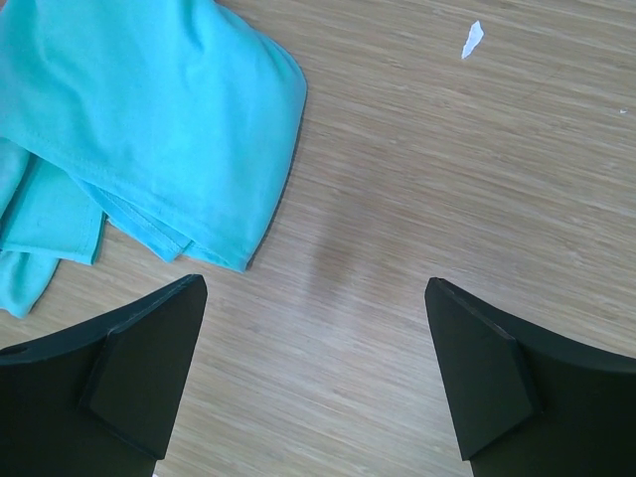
Does the end effector have to travel left to line up with the cloth at [157, 108]?
(A) Yes (B) No
(A) Yes
In gripper-forward terms, how far away is the cloth at [157, 108] from the tips?
(A) 0.18 meters (B) 0.10 meters (C) 0.05 meters (D) 0.03 meters
(A) 0.18 meters
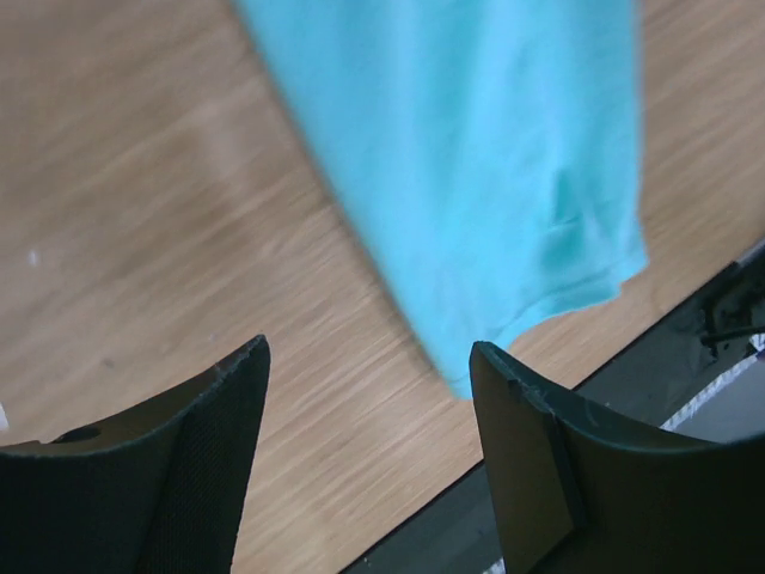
Does the end effector have to travel left to line up with the cloth at [471, 126]?
(A) Yes (B) No
(B) No
In gripper-forward terms, how far away is the cloth at [471, 126] from the tips?
(A) 0.06 meters (B) 0.12 meters (C) 0.53 meters (D) 0.25 meters
(B) 0.12 meters
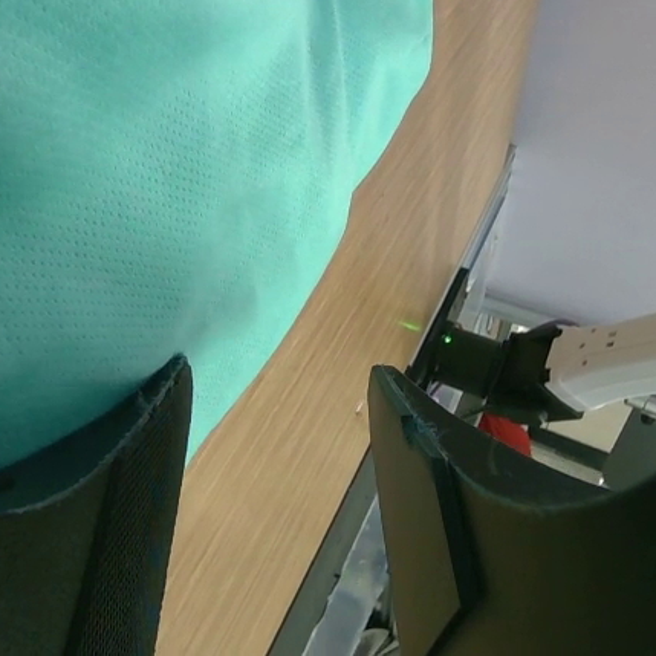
Does the end effector have to travel left to line up with the cloth at [92, 142]?
(A) Yes (B) No
(A) Yes
